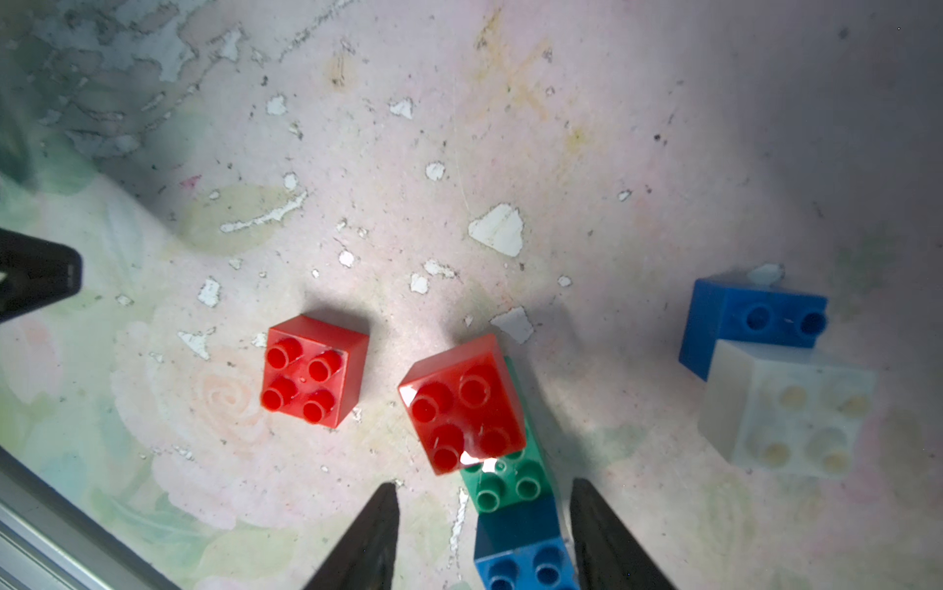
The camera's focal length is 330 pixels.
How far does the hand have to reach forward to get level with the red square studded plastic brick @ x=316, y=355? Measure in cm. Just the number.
4

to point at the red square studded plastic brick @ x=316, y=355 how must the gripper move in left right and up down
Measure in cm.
left by 6, up by 1

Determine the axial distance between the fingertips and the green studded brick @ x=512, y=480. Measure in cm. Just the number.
2

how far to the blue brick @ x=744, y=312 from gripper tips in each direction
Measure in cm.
right by 8, up by 4, forward by 3

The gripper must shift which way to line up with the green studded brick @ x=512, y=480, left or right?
right

